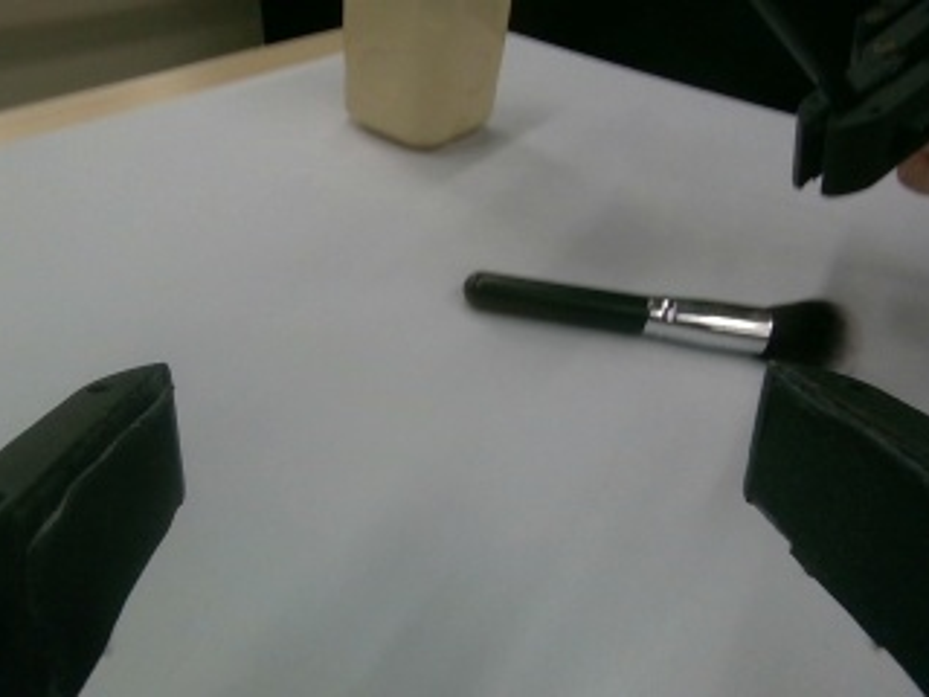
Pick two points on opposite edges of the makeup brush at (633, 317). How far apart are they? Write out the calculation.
Real size ≈ 15.1 cm
Edges: (472, 304), (843, 335)
Size in pixels = √((843 - 472)² + (335 - 304)²) = 372 px
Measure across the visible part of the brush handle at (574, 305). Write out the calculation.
Real size ≈ 7.8 cm
Edges: (465, 288), (645, 317)
Size in pixels = √((645 - 465)² + (317 - 288)²) = 182 px
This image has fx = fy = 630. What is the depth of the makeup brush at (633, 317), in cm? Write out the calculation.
Distance from the camera = focal length × real size / size in pixels = 630 × 15.1 / 372 = 25.6 cm
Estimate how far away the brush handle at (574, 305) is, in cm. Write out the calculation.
Distance from the camera = focal length × real size / size in pixels = 630 × 7.8 / 182 = 27.0 cm
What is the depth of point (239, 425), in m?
0.224
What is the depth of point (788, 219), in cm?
36.6
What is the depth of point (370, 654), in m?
0.169
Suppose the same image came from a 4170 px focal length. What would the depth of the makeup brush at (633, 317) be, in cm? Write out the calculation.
Distance from the camera = focal length × real size / size in pixels = 4170 × 15.1 / 372 = 169.3 cm
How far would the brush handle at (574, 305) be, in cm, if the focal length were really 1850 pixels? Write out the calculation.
Distance from the camera = focal length × real size / size in pixels = 1850 × 7.8 / 182 = 79.3 cm
